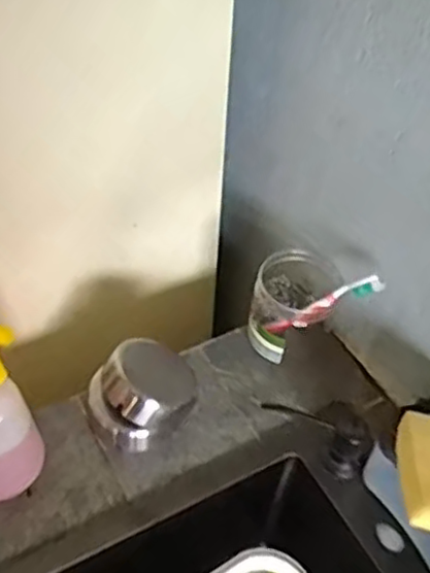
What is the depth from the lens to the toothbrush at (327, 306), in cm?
72.4
